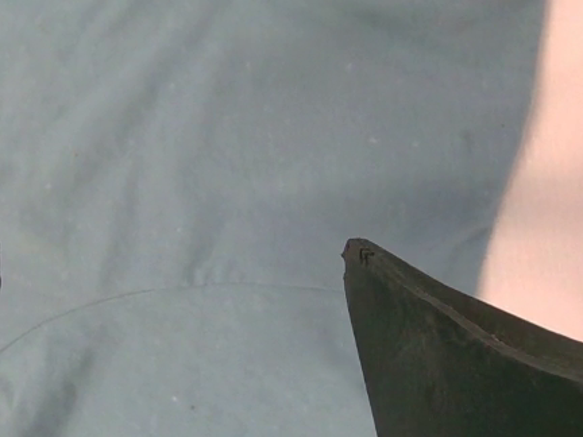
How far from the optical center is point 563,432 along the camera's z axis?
0.068m

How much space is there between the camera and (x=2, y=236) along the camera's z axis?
0.265 metres

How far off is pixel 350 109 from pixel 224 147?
52mm

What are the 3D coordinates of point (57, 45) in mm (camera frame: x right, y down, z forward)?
(-106, -79, 249)

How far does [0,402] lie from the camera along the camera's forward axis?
10.81 inches

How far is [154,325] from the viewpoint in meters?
0.254

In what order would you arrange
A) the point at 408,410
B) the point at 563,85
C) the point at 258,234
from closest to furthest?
the point at 408,410, the point at 563,85, the point at 258,234

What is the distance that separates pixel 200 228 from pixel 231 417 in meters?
0.081

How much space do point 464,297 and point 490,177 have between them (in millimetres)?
125

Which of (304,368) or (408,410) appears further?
(304,368)

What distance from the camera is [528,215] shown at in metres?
0.223

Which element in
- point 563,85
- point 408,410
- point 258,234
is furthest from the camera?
point 258,234

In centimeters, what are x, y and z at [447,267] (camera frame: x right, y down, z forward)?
(5.6, 1.8, 23.0)

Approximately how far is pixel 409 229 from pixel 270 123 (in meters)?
0.067

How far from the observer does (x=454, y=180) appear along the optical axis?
0.226 meters

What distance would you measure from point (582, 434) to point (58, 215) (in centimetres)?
23.7

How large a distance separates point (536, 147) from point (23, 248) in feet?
0.719

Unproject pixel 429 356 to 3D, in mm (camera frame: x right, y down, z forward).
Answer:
(22, 22, 102)

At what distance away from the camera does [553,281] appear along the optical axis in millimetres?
224

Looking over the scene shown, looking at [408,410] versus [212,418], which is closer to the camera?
[408,410]

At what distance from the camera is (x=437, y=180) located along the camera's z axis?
0.227 metres

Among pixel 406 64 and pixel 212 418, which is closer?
pixel 406 64

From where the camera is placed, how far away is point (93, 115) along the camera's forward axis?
249 mm
